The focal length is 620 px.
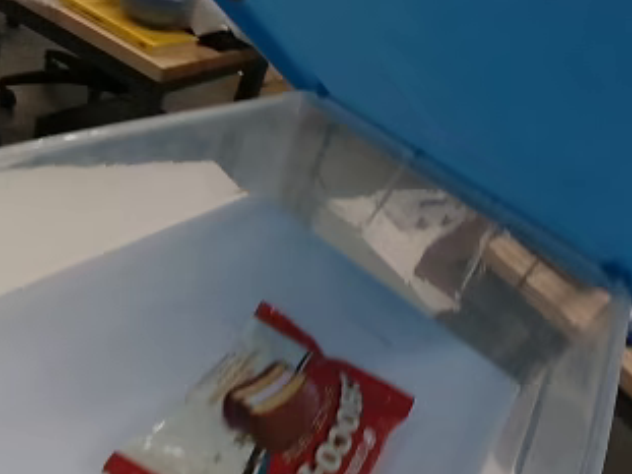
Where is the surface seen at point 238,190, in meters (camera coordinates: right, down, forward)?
(-0.058, -0.035, 0.463)

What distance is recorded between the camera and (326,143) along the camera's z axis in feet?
1.546

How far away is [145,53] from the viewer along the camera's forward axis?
1.028 m

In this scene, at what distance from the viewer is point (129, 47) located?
1.022m

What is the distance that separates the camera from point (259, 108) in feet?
1.414

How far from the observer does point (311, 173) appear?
0.481 m

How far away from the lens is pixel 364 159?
18.04 inches

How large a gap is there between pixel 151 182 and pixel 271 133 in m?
0.113

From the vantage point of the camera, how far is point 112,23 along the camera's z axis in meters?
1.028

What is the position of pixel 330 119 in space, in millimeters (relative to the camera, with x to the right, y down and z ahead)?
(11, -89, 465)

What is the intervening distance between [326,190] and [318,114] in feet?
0.189

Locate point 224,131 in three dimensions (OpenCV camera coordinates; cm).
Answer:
(-6.1, -7.1, 41.3)

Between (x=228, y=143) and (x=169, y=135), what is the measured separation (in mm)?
58

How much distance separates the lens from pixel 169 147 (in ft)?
1.241

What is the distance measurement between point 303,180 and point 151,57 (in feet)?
2.142

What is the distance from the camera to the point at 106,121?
56.25 inches
